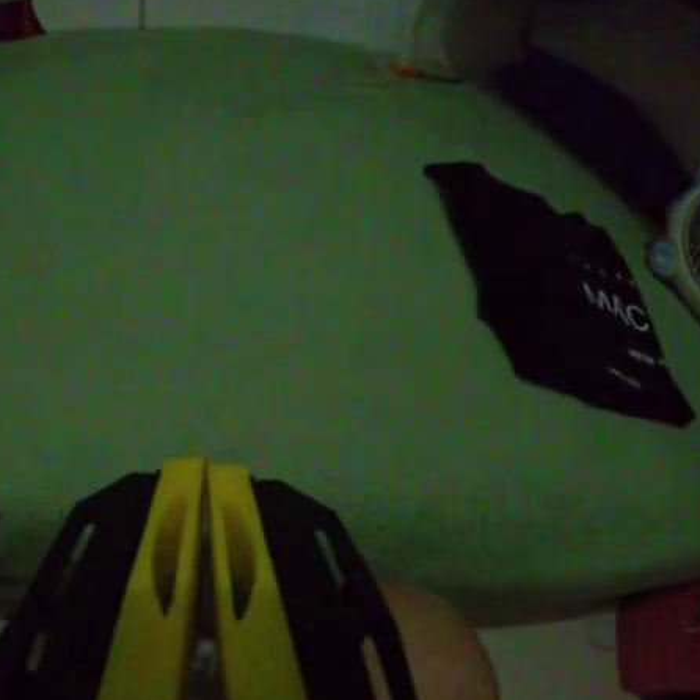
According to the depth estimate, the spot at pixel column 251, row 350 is fifty-four centimetres from the camera.
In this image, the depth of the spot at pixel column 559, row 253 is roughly eighty-six centimetres.
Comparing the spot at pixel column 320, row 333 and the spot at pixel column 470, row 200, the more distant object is the spot at pixel column 470, row 200.
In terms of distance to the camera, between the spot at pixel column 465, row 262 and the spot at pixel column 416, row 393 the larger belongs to the spot at pixel column 465, row 262.
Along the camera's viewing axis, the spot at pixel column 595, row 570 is fifty-six centimetres out.
